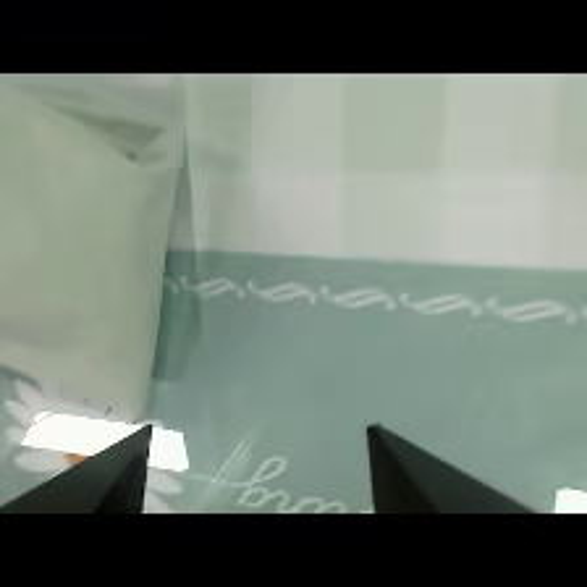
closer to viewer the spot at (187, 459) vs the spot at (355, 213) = The spot at (355, 213)
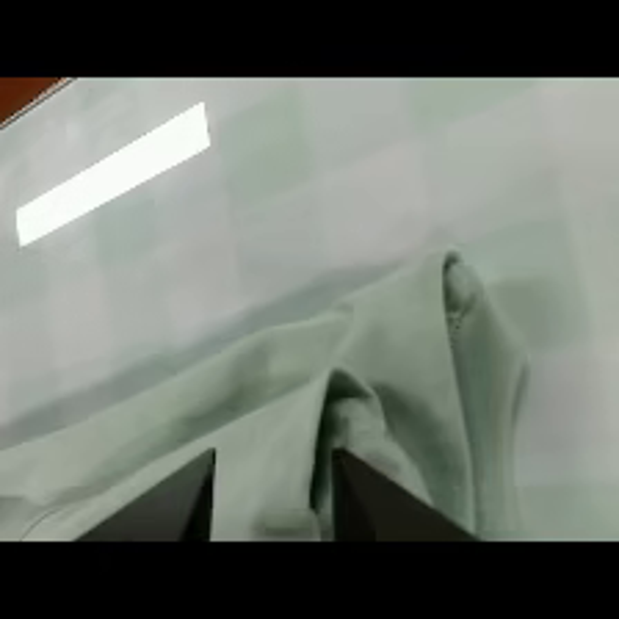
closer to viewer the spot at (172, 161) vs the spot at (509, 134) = The spot at (509, 134)
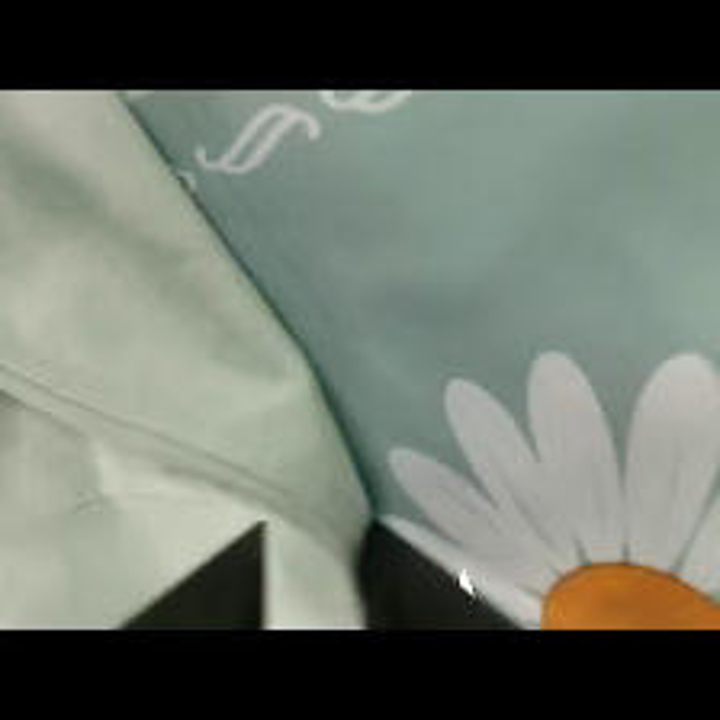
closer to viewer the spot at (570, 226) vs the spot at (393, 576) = The spot at (570, 226)
